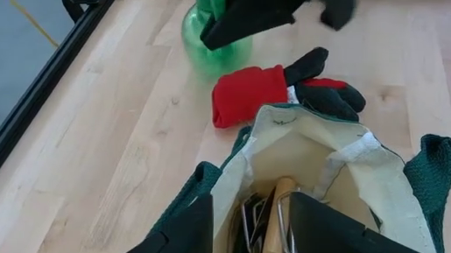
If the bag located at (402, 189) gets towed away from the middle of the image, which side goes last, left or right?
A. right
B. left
B
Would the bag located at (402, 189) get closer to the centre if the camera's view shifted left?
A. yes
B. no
B
